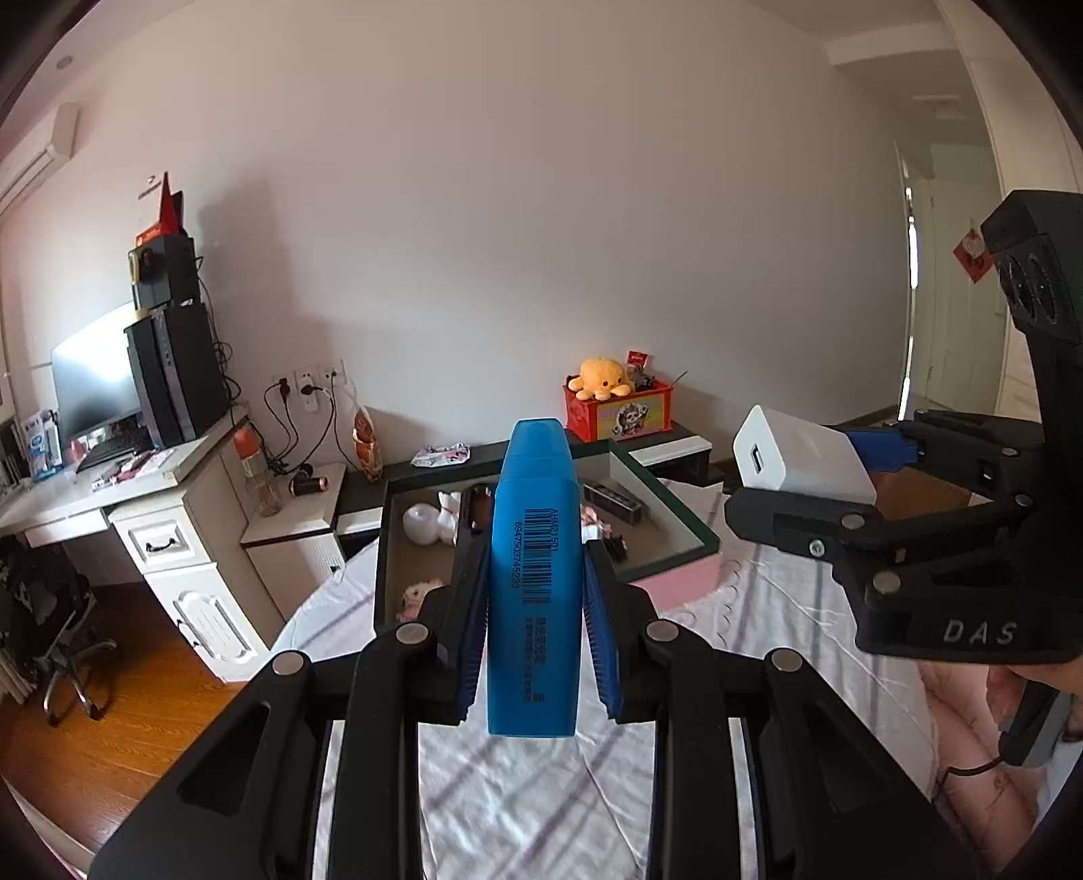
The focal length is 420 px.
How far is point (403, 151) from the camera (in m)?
1.034
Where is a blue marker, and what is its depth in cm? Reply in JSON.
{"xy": [535, 575], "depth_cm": 10.3}
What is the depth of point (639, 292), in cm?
142.3
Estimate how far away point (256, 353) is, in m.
1.118
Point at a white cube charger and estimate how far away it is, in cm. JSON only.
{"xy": [784, 453], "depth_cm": 11.8}
